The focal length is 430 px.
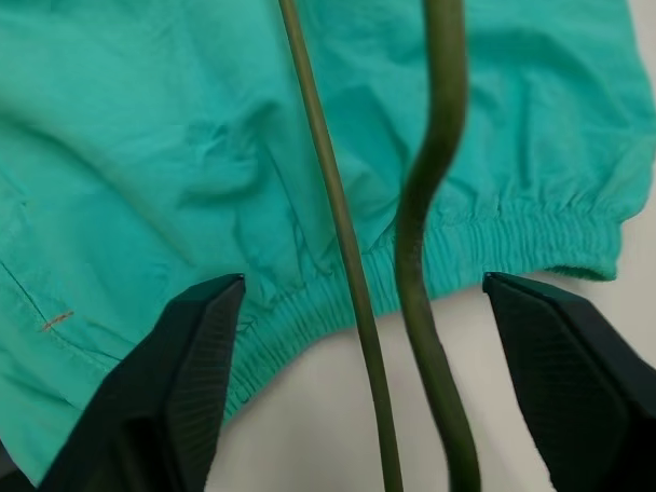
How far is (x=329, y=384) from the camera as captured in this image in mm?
146

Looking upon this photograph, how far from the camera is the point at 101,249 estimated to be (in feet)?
0.441

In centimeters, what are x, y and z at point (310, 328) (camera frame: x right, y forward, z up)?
(-0.6, 14.4, -2.8)

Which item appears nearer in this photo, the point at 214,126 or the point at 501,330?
the point at 501,330

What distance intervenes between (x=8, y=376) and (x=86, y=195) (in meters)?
0.060

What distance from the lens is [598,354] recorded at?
65 millimetres

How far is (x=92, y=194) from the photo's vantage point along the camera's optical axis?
0.136 metres

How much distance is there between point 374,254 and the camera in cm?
14.8

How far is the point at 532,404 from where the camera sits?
0.081 metres

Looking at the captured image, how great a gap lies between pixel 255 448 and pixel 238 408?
0.014 metres

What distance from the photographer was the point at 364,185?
13.9cm

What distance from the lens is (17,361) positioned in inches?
5.02

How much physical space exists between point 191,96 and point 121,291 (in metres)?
0.067

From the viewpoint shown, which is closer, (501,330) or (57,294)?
(501,330)

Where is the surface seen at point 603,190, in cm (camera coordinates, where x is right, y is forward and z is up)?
(10.9, 16.7, 2.2)

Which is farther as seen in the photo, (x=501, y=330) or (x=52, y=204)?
(x=52, y=204)

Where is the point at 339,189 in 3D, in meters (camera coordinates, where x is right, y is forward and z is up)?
(0.004, 0.135, 0.018)

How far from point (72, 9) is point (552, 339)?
0.173 m

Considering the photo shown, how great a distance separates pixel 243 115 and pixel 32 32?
0.079m

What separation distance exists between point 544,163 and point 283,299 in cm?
11.5

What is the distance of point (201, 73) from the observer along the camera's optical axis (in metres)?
0.138
